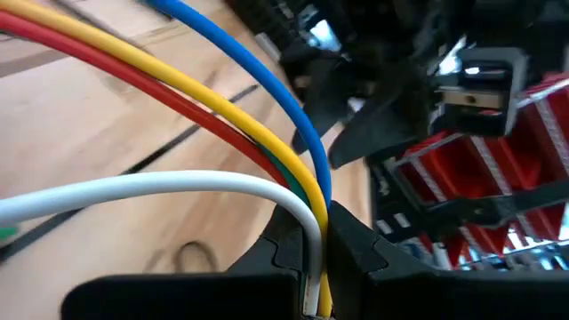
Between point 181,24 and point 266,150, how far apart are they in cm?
26.4

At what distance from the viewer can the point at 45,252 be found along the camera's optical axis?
126 millimetres

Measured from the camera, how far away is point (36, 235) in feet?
0.41

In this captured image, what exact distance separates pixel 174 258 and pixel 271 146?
0.425 ft

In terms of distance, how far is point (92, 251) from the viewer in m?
0.14

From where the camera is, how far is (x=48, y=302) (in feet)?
0.39

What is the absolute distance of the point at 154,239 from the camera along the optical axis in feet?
0.55

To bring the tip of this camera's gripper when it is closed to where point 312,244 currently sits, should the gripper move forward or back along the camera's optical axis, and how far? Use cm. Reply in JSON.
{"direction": "back", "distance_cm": 2.7}

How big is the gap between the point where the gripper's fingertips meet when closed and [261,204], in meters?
0.15

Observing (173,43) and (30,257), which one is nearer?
(30,257)

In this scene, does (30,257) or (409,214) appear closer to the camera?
(30,257)

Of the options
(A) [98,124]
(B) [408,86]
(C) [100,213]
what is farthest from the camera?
(B) [408,86]

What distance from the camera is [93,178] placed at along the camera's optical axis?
156mm

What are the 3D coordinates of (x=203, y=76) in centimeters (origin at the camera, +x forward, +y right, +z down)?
(27.5, -8.0, -8.3)

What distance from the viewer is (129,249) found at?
15.4 cm

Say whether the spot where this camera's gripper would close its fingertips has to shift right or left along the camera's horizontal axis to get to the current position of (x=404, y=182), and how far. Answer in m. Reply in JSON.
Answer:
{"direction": "right", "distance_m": 0.248}

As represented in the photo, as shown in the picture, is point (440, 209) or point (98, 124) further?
point (440, 209)

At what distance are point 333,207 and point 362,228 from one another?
1.6 centimetres

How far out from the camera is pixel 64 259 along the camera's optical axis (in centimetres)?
13.0

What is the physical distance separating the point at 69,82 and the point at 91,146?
43 millimetres

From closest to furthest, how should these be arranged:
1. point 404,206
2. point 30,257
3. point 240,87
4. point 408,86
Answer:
point 30,257, point 408,86, point 240,87, point 404,206

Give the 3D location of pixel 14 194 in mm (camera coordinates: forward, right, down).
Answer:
(126, -121, 14)

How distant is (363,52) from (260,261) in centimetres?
19.0

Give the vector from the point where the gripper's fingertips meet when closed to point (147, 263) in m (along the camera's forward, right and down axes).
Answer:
(0.048, -0.087, 0.036)

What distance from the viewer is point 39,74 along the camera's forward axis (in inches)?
6.20

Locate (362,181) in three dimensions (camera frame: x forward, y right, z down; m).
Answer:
(0.509, 0.133, 0.033)

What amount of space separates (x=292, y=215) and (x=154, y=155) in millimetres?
142
